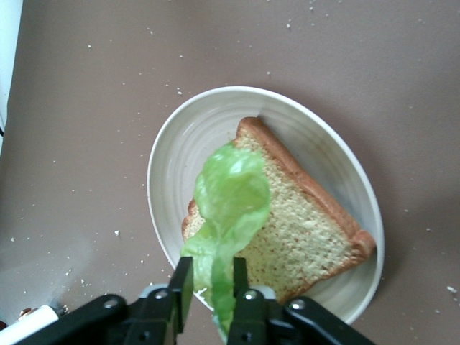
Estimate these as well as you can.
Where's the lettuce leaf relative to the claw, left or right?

right

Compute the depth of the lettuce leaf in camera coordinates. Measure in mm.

157

